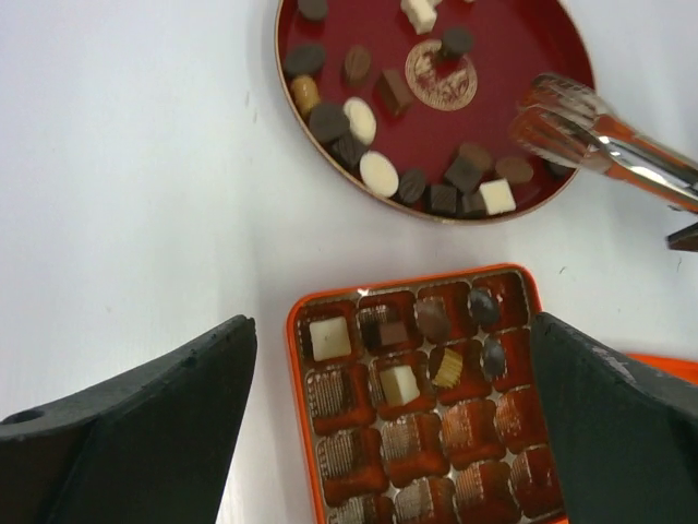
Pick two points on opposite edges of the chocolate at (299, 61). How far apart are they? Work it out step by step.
Physical size ≈ 3.5 cm
Edges: (283, 64), (325, 57)
Apparent size = √((325 - 283)² + (64 - 57)²) = 43 px
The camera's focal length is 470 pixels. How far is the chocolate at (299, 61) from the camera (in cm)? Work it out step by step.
Distance = focal length × physical size / apparent size = 470 × 3.5 / 43 = 38.3 cm
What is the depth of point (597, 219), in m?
0.45
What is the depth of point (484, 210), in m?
0.39
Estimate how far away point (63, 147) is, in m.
0.34
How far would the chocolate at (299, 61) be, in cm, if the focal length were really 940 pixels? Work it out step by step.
Distance = focal length × physical size / apparent size = 940 × 3.5 / 43 = 76.5 cm
